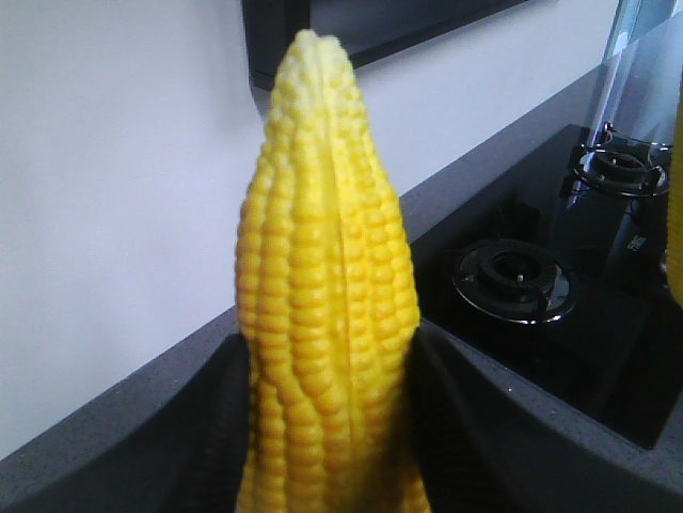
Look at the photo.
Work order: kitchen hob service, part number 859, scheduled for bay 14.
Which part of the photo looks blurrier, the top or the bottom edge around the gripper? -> The bottom edge
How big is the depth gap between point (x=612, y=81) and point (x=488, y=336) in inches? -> 25 in
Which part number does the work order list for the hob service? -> The work order lists part number 859.
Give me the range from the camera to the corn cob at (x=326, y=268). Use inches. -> 4 in
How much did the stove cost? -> Can't tell from the photo
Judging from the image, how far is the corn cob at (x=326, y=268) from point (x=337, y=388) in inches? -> 1 in
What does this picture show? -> A yellow corn cob is held upright close to the camera, with a dark countertop and a black gas stove behind it.
